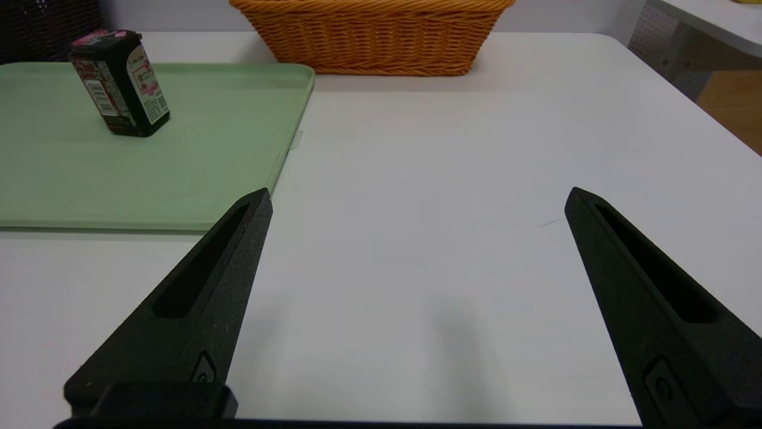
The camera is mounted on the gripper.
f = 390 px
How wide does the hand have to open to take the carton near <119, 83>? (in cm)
5.5 cm

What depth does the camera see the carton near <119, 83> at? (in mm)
315 mm

